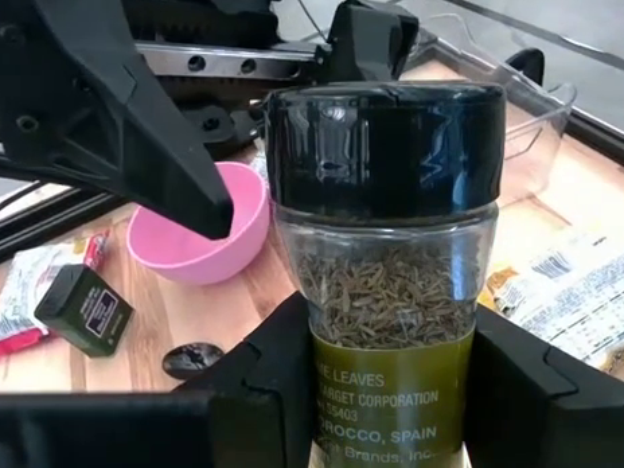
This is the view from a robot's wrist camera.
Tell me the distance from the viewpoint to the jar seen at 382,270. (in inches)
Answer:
2.6in
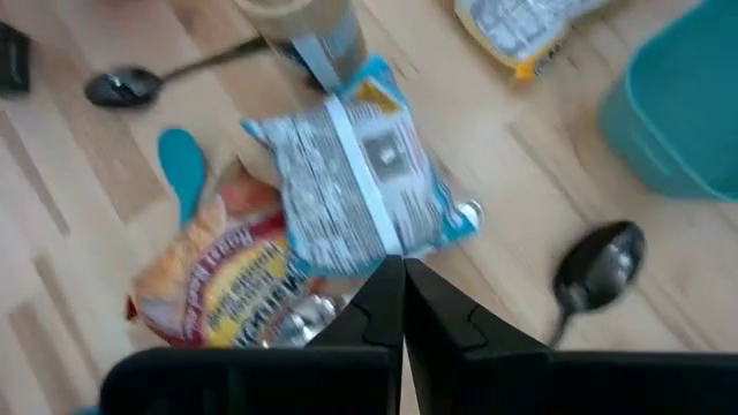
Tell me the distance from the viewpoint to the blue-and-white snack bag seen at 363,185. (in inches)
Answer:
8.9in
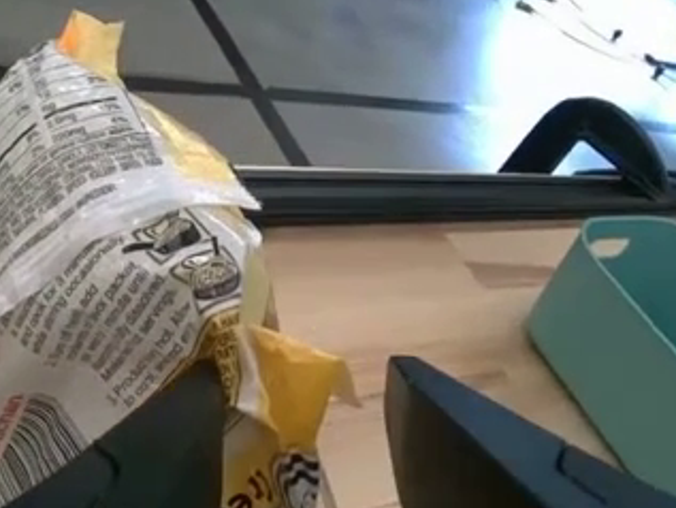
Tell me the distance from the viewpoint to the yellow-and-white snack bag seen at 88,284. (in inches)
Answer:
3.7in
